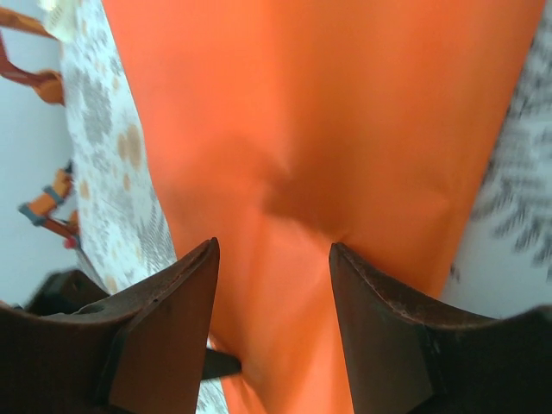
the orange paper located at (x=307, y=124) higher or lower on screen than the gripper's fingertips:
Higher
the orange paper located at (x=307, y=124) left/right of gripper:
Right
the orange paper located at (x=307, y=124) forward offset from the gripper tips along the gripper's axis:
3.4 cm
